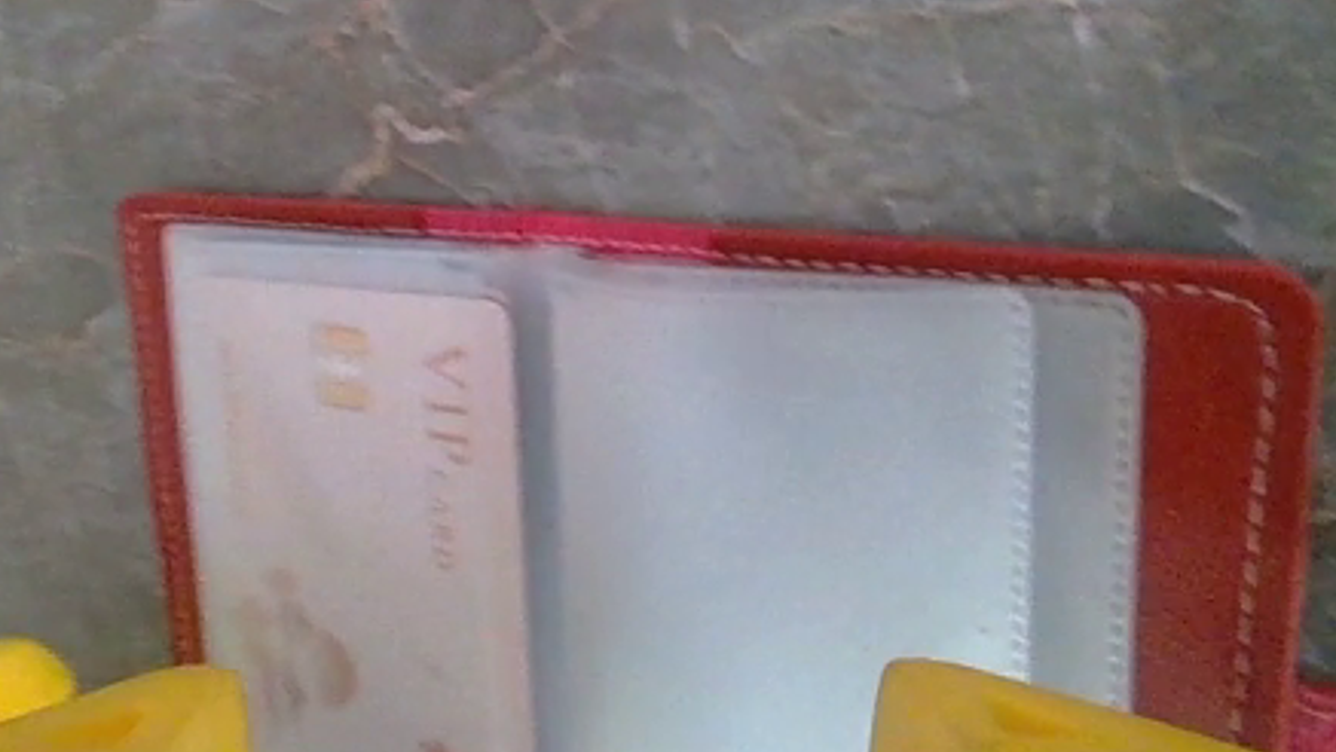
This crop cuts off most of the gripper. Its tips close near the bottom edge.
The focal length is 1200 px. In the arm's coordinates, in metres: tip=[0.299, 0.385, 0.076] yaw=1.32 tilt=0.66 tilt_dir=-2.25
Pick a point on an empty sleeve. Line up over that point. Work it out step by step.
Empty sleeve: at (787, 585)
Going straight down, the gripper lands at: (813, 511)
Offset right in the picture ≈ -0.003 m
Offset up in the picture ≈ -0.010 m
Picture right, in the arm's axes = (cos(yaw), sin(yaw)) = (cos(1.32), sin(1.32)) = (0.248, 0.969)
Picture up, in the arm's axes = (-sin(yaw), cos(yaw)) = (-0.969, 0.248)
Move = offset right · picture right + offset up · picture up = -0.003 · (0.248, 0.969) + (-0.010) · (-0.969, 0.248) = (0.009, -0.005) m
Goal = tip + move = (0.299, 0.385) + (0.009, -0.005) = (0.308, 0.380) m
Length of the move = √(0.009² + (-0.005)²) = 0.010 m
Lined up before moving (within 0.02 m)? 0.010 < 0.02, so yes
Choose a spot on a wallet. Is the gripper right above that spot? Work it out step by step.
Wallet: at (1230, 463)
Going straight down, the gripper lands at: (813, 511)
Offset right in the picture ≈ 0.040 m
Offset up in the picture ≈ 0.012 m
Picture right, in the arm's axes = (cos(yaw), sin(yaw)) = (cos(1.32), sin(1.32)) = (0.248, 0.969)
Picture up, in the arm's axes = (-sin(yaw), cos(yaw)) = (-0.969, 0.248)
Move = offset right · picture right + offset up · picture up = 0.040 · (0.248, 0.969) + 0.012 · (-0.969, 0.248) = (-0.002, 0.042) m
Goal = tip + move = (0.299, 0.385) + (-0.002, 0.042) = (0.297, 0.427) m
Length of the move = √((-0.002)² + 0.042²) = 0.042 m
Lined up (within 0.02 m)? 0.042 ≥ 0.02, so no
